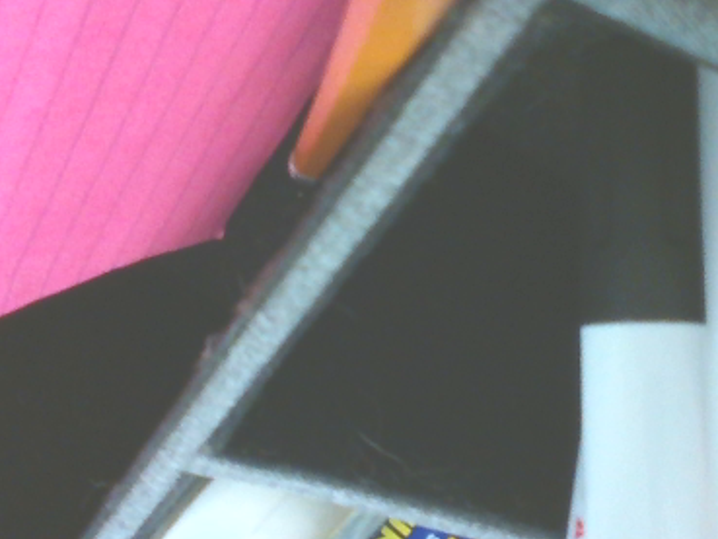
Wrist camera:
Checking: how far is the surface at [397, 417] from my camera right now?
0.171 m
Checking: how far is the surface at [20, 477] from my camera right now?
0.235 m
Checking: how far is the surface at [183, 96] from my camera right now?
0.201 m
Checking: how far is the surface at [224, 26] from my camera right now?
0.191 m
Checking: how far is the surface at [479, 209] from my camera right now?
0.207 m
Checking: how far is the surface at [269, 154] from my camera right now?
0.244 m
